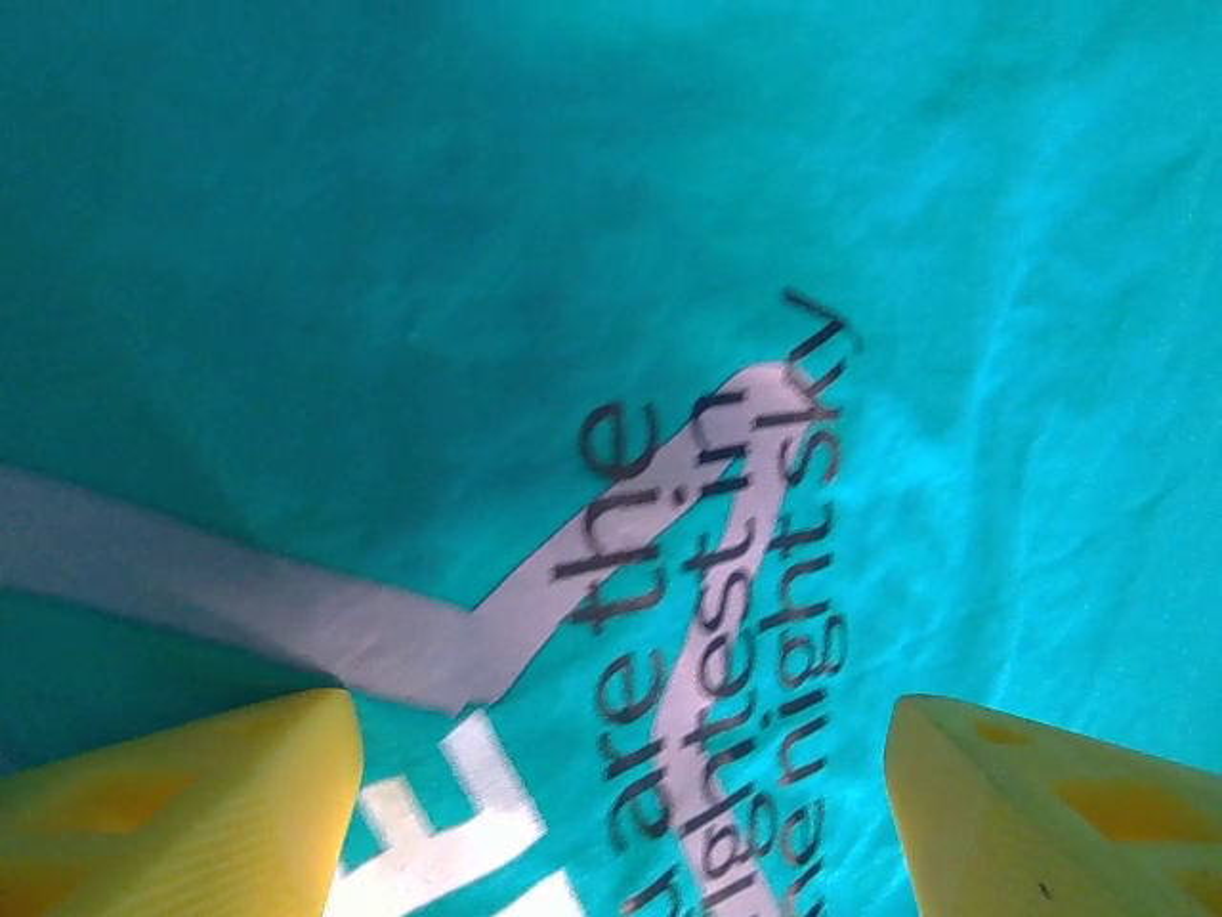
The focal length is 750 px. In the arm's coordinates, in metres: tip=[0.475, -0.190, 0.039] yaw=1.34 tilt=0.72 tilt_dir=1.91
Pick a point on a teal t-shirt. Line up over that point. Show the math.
Teal t-shirt: at (642, 390)
Spot straight below the gripper: (536, 675)
Error right in the picture ≈ 0.018 m
Error up in the picture ≈ 0.042 m
Picture right, in the arm's axes = (cos(yaw), sin(yaw)) = (cos(1.34), sin(1.34)) = (0.229, 0.973)
Picture up, in the arm's axes = (-sin(yaw), cos(yaw)) = (-0.973, 0.229)
Move = error right × picture right + error up × picture up = 0.018 × (0.229, 0.973) + 0.042 × (-0.973, 0.229) = (-0.037, 0.027) m
Target = tip + move = (0.475, -0.190) + (-0.037, 0.027) = (0.438, -0.163) m
Length of the move = √((-0.037)² + 0.027²) = 0.046 m
Lined up to begin with (within 0.02 m)? 0.046 ≥ 0.02, so no
